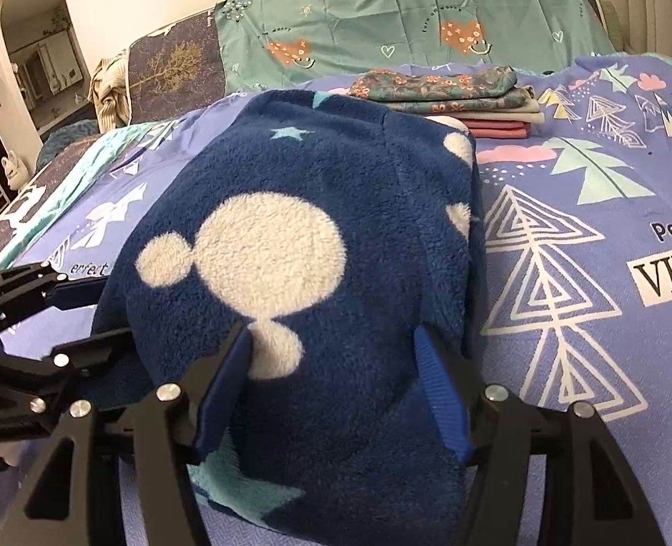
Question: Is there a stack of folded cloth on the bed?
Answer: Yes, there is a stack of folded cloth on the bed.

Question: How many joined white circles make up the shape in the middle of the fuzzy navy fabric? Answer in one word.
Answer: Three

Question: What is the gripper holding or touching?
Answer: The gripper is touching a fuzzy navy blue fabric item with white and teal shapes on it.

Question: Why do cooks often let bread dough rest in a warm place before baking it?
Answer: The warmth helps the yeast make gas, so the dough rises and the bread turns out lighter.

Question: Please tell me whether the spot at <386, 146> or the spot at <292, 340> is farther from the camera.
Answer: The spot at <386, 146> is the farther one.

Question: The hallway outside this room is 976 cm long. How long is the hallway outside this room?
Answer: The hallway is 976 cm long.

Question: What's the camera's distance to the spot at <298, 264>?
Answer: Close to 124 millimetres.

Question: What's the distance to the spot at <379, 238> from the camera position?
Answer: Somewhere near 128 millimetres.

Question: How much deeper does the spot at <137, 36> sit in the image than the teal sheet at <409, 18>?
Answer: Around 253 millimetres deeper.

